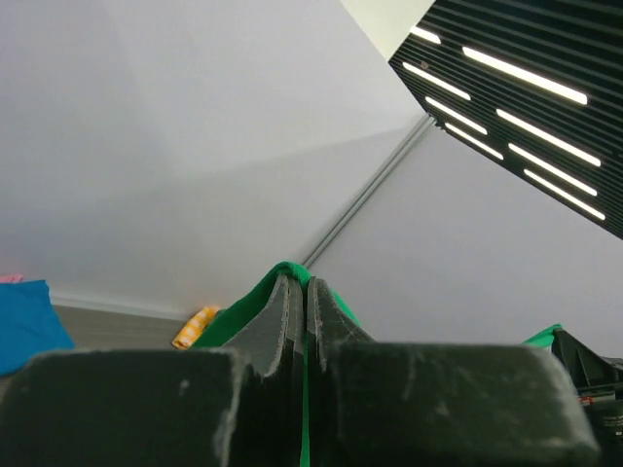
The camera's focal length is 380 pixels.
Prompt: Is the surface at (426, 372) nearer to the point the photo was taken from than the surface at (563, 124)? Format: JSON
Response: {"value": true}

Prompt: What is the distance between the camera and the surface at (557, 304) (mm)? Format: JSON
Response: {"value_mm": 883}

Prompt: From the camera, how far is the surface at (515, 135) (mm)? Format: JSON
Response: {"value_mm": 2918}

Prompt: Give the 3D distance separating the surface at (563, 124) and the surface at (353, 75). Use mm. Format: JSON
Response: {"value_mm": 2204}

